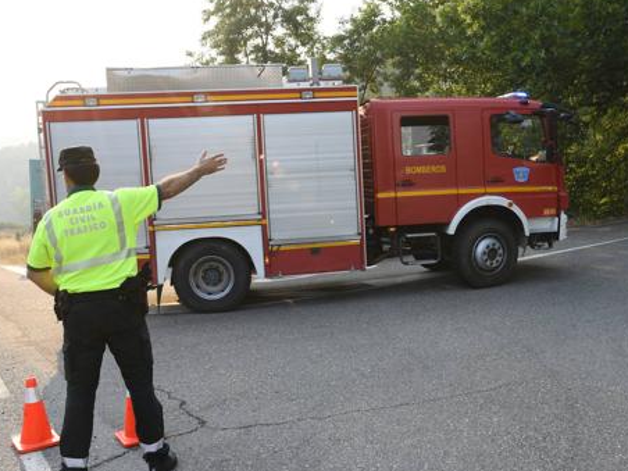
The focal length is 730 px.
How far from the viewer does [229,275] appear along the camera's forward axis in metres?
9.10

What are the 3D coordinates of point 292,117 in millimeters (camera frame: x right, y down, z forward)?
(-263, -1463, 9071)

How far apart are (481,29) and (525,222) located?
1089cm

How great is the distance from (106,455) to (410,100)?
6325mm

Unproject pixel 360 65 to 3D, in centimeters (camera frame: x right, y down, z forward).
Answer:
(184, -666, 2863)

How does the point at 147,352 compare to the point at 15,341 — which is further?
the point at 15,341

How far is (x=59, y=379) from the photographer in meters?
6.36

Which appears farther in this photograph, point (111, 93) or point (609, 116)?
point (609, 116)

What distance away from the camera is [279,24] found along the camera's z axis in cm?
3162

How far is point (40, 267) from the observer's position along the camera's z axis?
13.3 feet

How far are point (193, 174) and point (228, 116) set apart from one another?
191 inches

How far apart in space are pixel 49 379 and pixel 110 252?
2.92 metres

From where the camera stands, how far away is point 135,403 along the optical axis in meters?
4.10

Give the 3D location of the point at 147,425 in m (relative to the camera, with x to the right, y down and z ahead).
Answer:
(-0.92, 1.06, 4.06)

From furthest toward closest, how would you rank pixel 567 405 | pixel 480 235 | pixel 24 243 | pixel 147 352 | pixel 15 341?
pixel 24 243, pixel 480 235, pixel 15 341, pixel 567 405, pixel 147 352

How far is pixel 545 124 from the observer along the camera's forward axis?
9950 millimetres

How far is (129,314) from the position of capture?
4006 millimetres

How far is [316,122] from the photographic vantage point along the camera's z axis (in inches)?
358

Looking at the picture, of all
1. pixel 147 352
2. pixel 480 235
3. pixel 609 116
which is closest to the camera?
pixel 147 352

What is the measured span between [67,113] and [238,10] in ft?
77.4

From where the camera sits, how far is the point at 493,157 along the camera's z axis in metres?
9.61

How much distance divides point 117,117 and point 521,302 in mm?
5294

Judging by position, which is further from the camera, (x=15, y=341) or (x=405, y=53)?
(x=405, y=53)
